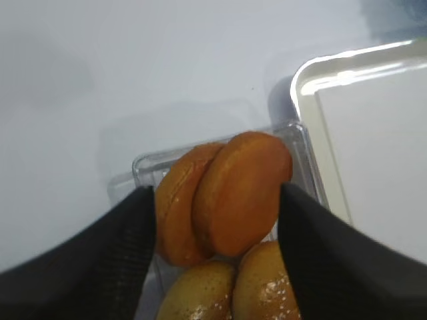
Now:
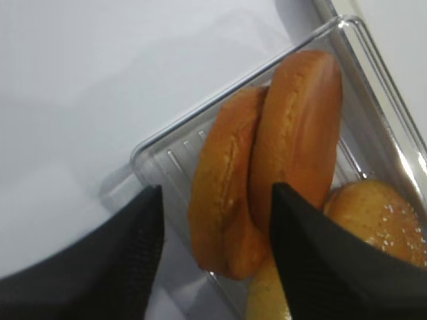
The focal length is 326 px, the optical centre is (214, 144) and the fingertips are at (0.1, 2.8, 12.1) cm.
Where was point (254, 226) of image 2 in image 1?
[191, 230]
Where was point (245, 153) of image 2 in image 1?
[197, 175]
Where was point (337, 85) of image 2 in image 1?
[283, 161]
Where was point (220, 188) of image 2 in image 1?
[173, 188]
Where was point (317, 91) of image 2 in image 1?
[258, 156]
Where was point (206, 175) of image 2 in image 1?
[168, 178]
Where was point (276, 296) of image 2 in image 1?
[192, 286]
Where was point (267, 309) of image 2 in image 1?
[182, 291]
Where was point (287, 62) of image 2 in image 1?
[243, 134]
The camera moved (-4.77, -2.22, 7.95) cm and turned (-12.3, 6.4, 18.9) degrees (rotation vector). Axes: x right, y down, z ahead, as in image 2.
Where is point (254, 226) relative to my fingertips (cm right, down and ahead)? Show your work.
Same point in image 1: (191, 230)
Lens distortion: small
Without the rotation = (191, 230) rotated by (12.3, -6.4, -18.9) degrees = (173, 168)
Shift in x = 173 - 254 = -81 px
Pixels from centre = 173 - 214 = -41 px
Depth = (focal length * move right - pixels from centre * move ahead) / shift = (326 * (-4.77) - (-41) * 7.95) / (-81) = (-1555.02 - (-325.95)) / (-81) = -1229.07 / (-81) = 15.2 cm
Right of the camera = (x - centre x) * depth / focal length = (254 - 214) * 15.2 / 326 = 1.9 cm
Down from the camera = (y - centre y) * depth / focal length = (226 - 144) * 15.2 / 326 = 3.8 cm
From the fingertips = (right, down, depth) - fingertips = (1.9, 3.8, 15.2) - (0.1, 2.8, 12.1) = (1.8, 1.0, 3.1) cm
Between the fingers? no
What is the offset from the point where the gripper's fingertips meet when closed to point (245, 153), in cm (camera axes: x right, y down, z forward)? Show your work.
Same point in image 1: (197, 175)
Lens distortion: small
Without the rotation = (197, 175) rotated by (12.3, -6.4, -18.9) degrees = (160, 116)
Shift in x = 160 - 245 = -85 px
Pixels from centre = 160 - 214 = -54 px
Depth = (focal length * move right - pixels from centre * move ahead) / shift = (326 * (-4.77) - (-54) * 7.95) / (-85) = (-1555.02 - (-429.3)) / (-85) = -1125.72 / (-85) = 13.2 cm
Right of the camera = (x - centre x) * depth / focal length = (245 - 214) * 13.2 / 326 = 1.3 cm
Down from the camera = (y - centre y) * depth / focal length = (153 - 144) * 13.2 / 326 = 0.4 cm
From the fingertips = (right, down, depth) - fingertips = (1.3, 0.4, 13.2) - (0.1, 2.8, 12.1) = (1.2, -2.4, 1.1) cm
Between the fingers? no
